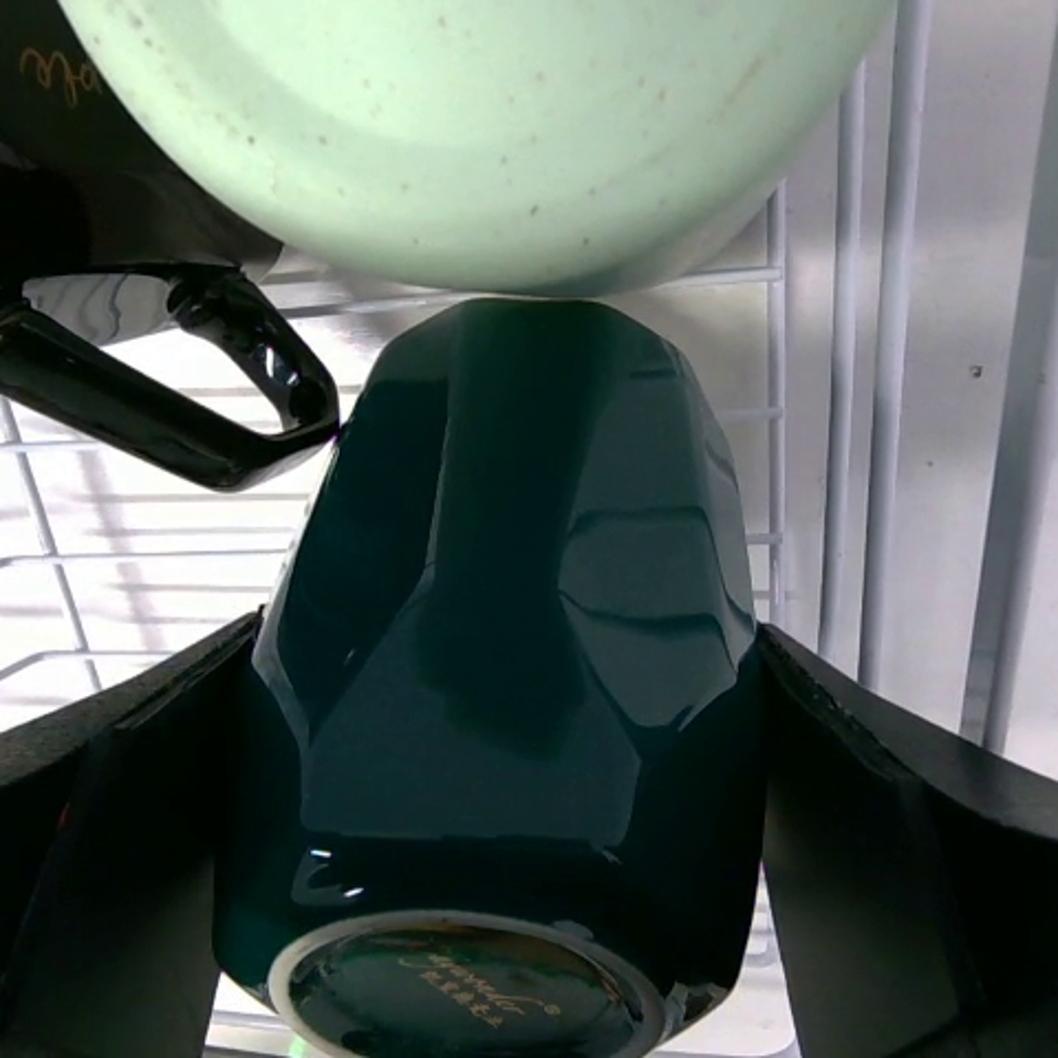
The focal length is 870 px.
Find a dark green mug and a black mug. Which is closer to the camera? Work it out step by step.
Dark green mug: pixel (492, 847), depth ≈ 8.8 cm
Black mug: pixel (27, 232), depth ≈ 10.9 cm
Comparison: 8.8 < 10.9
Answer: dark green mug
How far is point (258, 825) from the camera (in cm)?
9.4
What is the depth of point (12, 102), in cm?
9.9
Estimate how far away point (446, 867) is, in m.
0.087
